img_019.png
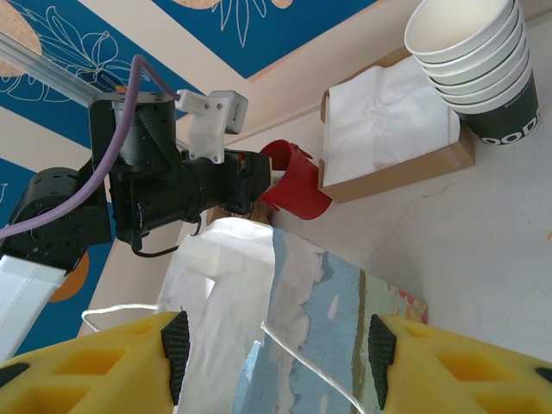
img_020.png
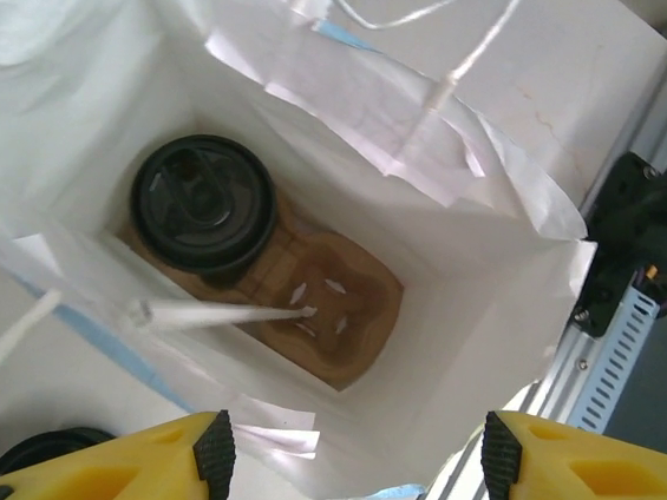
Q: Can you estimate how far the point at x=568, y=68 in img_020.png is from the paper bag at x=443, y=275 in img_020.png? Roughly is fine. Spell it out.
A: fourteen inches
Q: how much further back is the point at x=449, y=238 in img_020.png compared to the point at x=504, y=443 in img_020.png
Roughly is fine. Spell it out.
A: seven inches
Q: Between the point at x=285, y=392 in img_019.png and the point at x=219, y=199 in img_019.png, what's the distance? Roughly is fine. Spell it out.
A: eight inches
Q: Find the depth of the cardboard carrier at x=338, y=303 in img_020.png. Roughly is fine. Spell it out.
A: sixteen inches
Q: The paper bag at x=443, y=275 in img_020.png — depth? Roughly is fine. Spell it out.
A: twelve inches
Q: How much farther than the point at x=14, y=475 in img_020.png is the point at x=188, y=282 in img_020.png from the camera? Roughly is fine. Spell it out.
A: eleven inches
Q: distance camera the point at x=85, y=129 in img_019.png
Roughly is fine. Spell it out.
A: thirty-four inches
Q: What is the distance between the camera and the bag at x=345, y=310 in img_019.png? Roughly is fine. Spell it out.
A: eleven inches
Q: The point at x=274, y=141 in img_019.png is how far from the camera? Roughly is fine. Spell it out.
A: twenty-two inches
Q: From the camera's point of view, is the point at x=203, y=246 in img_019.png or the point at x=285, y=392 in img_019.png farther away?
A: the point at x=203, y=246 in img_019.png
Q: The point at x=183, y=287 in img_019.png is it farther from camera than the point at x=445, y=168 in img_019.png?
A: no
